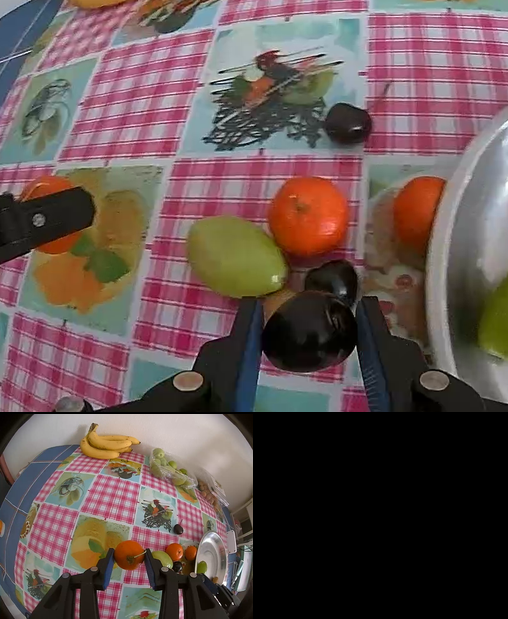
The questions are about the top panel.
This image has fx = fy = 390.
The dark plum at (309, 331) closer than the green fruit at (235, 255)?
yes

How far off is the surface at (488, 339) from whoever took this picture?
approx. 0.135 meters

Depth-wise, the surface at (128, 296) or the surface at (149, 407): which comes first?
the surface at (149, 407)

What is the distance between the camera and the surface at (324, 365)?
approx. 0.112 meters

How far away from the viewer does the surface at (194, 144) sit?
approx. 0.262 meters

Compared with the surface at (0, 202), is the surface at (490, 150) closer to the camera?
no

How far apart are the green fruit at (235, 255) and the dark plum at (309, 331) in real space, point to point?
approx. 0.079 meters

